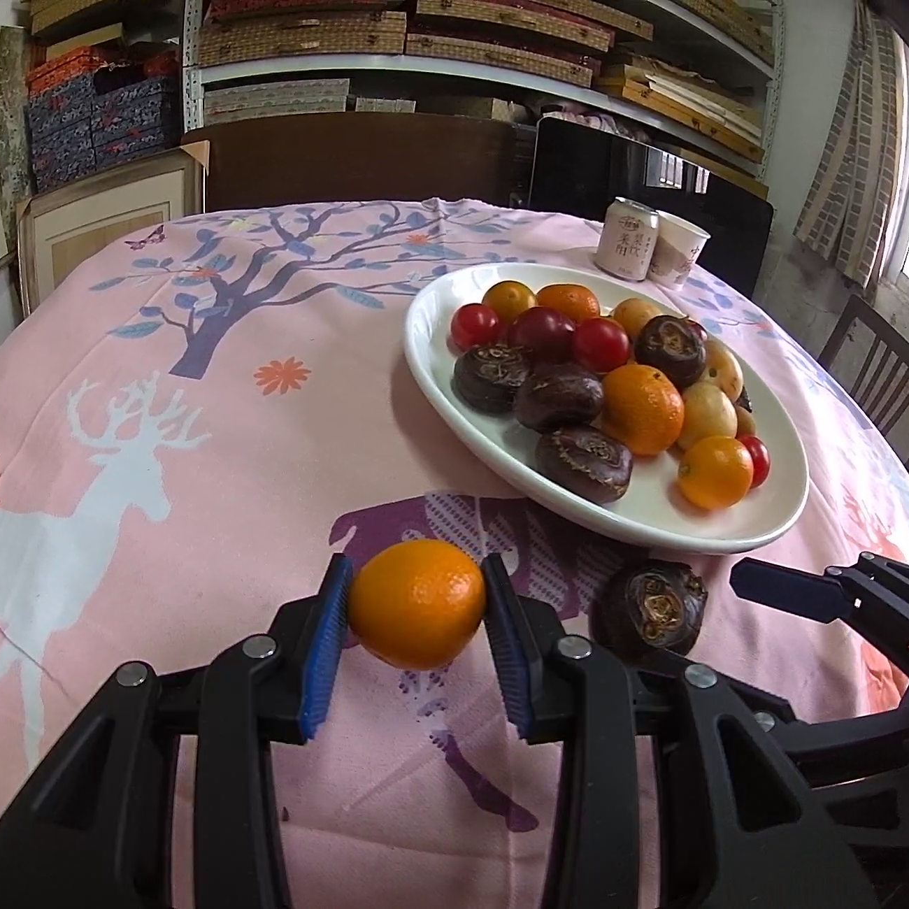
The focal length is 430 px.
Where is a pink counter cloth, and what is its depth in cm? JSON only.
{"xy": [209, 414], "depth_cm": 20.4}
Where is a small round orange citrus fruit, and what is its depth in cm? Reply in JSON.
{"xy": [414, 604], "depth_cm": 9.7}
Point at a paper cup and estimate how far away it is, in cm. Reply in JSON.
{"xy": [679, 244], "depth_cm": 37.9}
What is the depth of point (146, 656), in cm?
11.7
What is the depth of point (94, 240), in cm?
81.7
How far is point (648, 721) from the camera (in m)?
0.06
